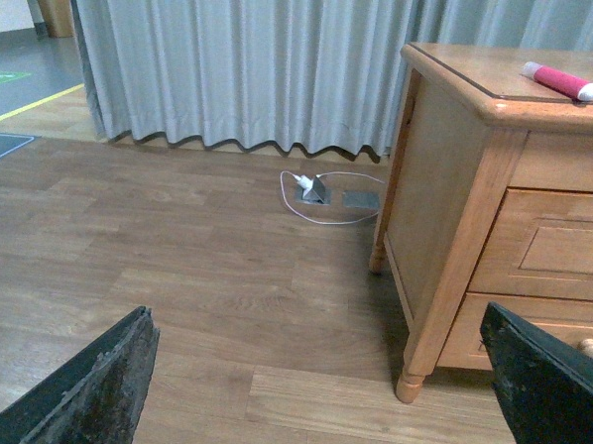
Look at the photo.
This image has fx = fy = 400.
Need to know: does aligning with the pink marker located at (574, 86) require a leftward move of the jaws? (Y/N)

N.

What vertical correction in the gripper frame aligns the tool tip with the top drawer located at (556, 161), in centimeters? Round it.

6 down

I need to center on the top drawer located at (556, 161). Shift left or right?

right

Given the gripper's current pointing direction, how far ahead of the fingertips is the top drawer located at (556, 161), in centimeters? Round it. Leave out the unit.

32

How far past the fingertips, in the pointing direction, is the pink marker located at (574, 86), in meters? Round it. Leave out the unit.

0.32

